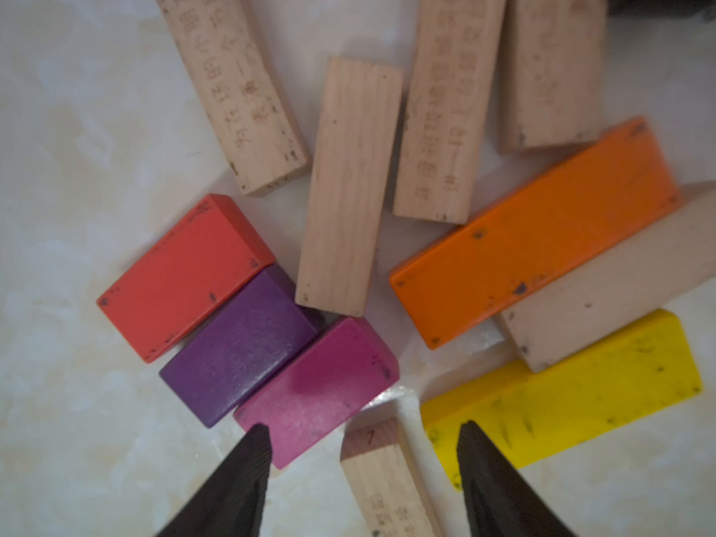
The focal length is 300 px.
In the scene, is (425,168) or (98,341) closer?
(425,168)

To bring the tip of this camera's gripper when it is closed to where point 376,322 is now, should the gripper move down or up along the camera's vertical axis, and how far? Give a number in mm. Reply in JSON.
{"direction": "up", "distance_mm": 30}

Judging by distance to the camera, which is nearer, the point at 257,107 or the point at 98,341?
the point at 257,107

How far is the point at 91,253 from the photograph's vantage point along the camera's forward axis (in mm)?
126

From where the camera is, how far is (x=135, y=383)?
0.135 m

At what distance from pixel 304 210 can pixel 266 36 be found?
2.29 inches

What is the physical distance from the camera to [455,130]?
9.4 cm

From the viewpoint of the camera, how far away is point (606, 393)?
10.2cm

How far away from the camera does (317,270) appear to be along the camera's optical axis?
10.5 centimetres

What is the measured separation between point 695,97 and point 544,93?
0.056m

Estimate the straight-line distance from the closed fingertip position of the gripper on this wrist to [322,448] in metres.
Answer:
0.048

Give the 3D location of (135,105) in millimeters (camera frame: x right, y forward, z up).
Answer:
(-84, 114, 58)

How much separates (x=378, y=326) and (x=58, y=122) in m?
0.146

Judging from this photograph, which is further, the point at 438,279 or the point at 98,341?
the point at 98,341

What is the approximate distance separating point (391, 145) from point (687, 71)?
99 mm

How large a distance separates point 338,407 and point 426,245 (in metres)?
0.065

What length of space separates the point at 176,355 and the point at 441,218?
0.108 metres

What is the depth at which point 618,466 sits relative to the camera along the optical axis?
0.123 m

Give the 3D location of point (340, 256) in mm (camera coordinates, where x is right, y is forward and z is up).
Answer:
(-6, 103, 4)

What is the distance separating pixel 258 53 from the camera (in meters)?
0.096

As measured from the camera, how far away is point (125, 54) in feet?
0.366

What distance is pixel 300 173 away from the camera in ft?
0.354

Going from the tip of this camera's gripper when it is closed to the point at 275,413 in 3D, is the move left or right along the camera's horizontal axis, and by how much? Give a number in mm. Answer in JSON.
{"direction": "left", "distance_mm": 32}

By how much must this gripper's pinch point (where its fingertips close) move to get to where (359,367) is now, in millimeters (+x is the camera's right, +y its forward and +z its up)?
(0, 14, 17)

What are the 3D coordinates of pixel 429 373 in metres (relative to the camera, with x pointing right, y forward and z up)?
(0.029, 0.124, -0.040)
